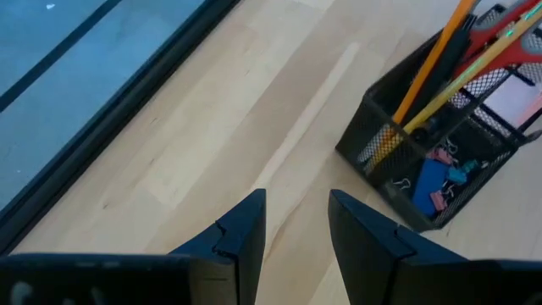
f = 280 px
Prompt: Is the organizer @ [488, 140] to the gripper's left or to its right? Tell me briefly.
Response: For the organizer @ [488, 140], it's right.

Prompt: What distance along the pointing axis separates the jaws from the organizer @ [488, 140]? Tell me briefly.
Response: 5.8 inches in the pointing direction.

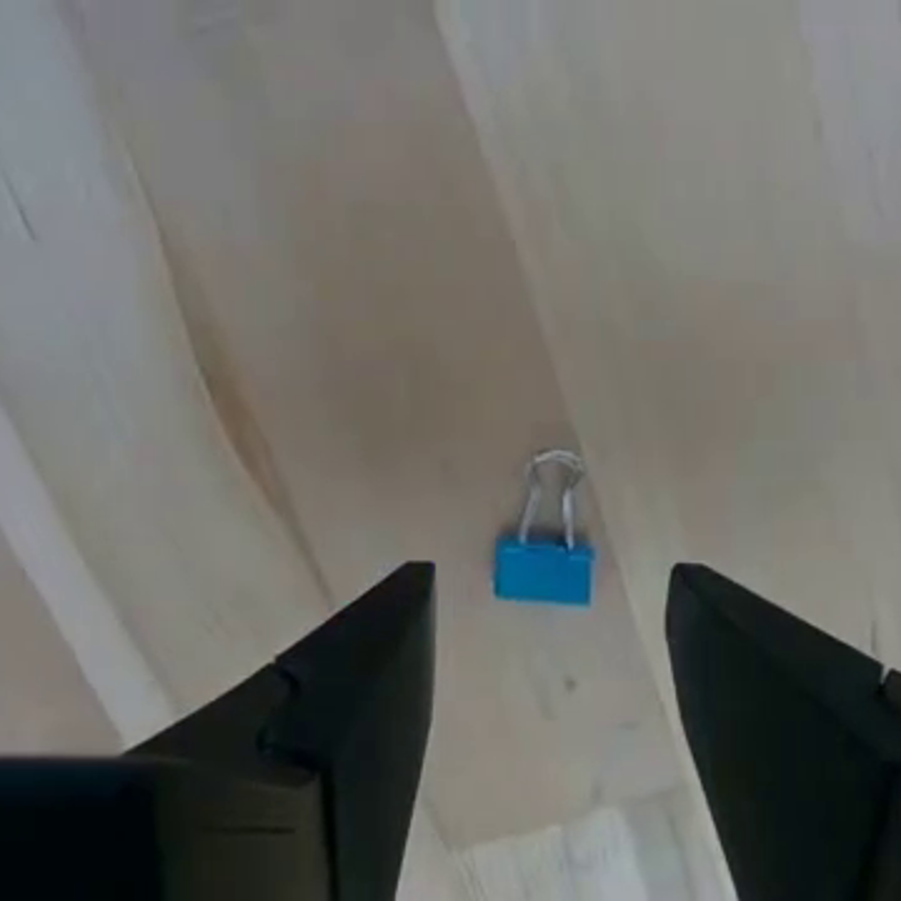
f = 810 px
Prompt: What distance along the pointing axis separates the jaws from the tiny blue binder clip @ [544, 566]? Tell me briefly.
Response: 1.0 inches in the pointing direction.

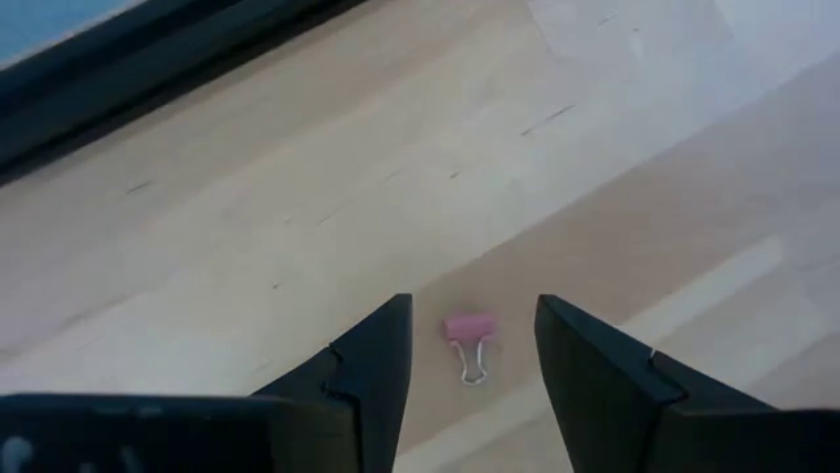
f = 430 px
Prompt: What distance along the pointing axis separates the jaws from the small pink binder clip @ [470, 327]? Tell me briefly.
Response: 1.4 inches in the pointing direction.

